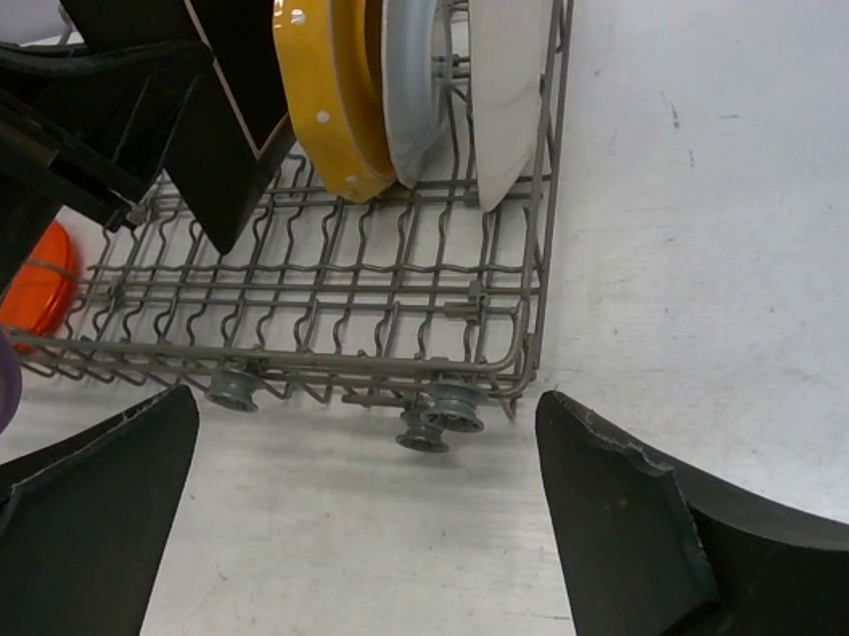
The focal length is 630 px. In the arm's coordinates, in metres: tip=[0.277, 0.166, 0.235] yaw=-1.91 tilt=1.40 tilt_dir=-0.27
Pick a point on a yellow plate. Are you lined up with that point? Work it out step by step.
Yellow plate: pixel (335, 73)
Going straight down, the gripper lands at: (516, 556)
Error right in the image ≈ -0.050 m
Error up in the image ≈ 0.216 m
Image right, in the arm's axes = (cos(yaw), sin(yaw)) = (cos(-1.91), sin(-1.91)) = (-0.333, -0.943)
Image up, in the arm's axes = (-sin(yaw), cos(yaw)) = (0.943, -0.333)
Move = error right · image right + error up · image up = -0.050 · (-0.333, -0.943) + 0.216 · (0.943, -0.333) = (0.220, -0.025) m
Goal = tip + move = (0.277, 0.166) + (0.220, -0.025) = (0.497, 0.141) m
Length of the move = √(0.220² + (-0.025)²) = 0.221 m
Lined up (within 0.02 m)? 0.221 ≥ 0.02, so no
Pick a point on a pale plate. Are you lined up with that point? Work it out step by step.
Pale plate: pixel (417, 61)
Going straight down, the gripper lands at: (516, 556)
Error right in the image ≈ -0.014 m
Error up in the image ≈ 0.245 m
Image right, in the arm's axes = (cos(yaw), sin(yaw)) = (cos(-1.91), sin(-1.91)) = (-0.333, -0.943)
Image up, in the arm's axes = (-sin(yaw), cos(yaw)) = (0.943, -0.333)
Move = error right · image right + error up · image up = -0.014 · (-0.333, -0.943) + 0.245 · (0.943, -0.333) = (0.236, -0.068) m
Goal = tip + move = (0.277, 0.166) + (0.236, -0.068) = (0.513, 0.098) m
Length of the move = √(0.236² + (-0.068)²) = 0.246 m
Lined up (within 0.02 m)? 0.246 ≥ 0.02, so no
